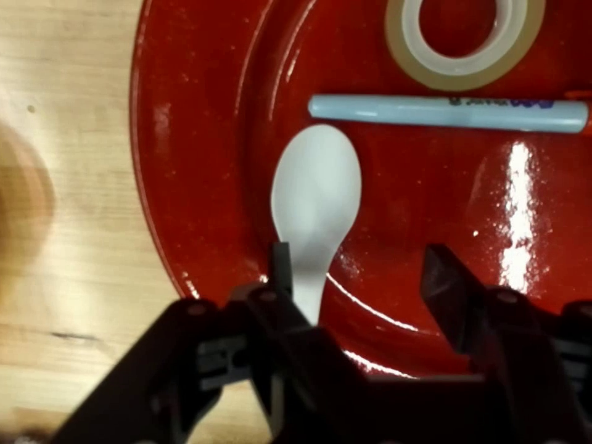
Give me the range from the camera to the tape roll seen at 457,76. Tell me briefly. Close to 14.8 centimetres.
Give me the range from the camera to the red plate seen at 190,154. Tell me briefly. Close to 15.9 centimetres.
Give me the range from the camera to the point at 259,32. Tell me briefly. Close to 15.0 centimetres.
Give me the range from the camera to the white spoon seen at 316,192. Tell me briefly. Close to 17.0 centimetres.
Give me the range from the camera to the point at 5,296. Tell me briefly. Close to 21.2 centimetres.
